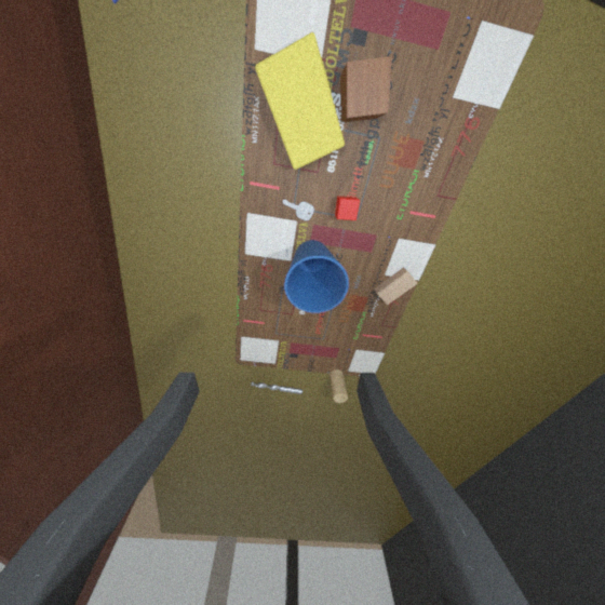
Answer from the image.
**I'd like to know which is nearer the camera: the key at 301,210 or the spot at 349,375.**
The key at 301,210.

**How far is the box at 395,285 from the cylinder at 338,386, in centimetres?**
25.9 centimetres.

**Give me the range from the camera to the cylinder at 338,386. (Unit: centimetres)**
53.4 centimetres.

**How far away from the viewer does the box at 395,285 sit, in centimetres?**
43.4 centimetres.

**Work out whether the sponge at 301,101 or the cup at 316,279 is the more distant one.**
The cup.

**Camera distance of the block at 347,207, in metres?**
0.354 metres.

